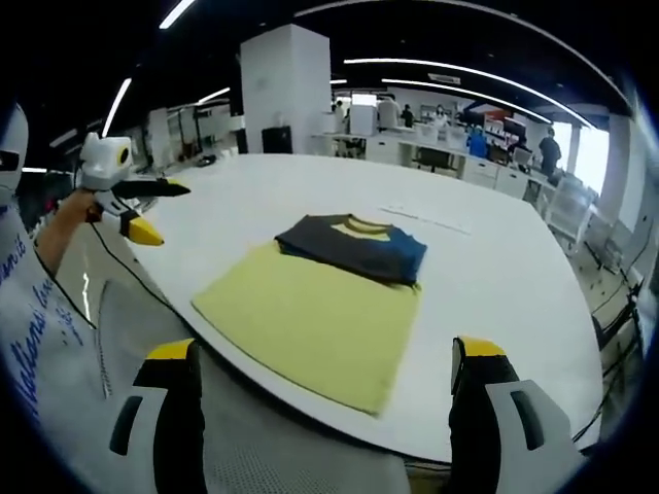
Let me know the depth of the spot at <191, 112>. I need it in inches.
182
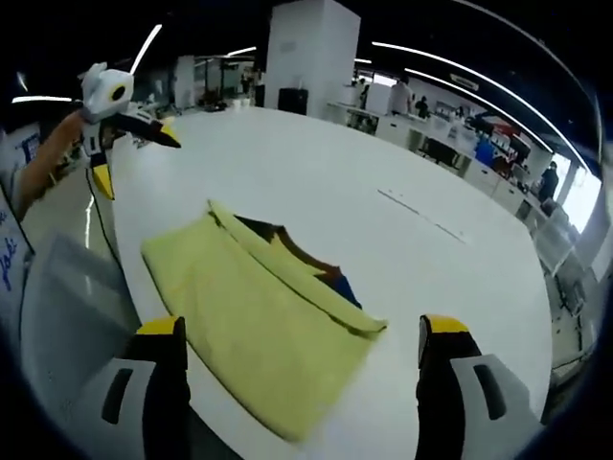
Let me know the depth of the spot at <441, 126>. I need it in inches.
63
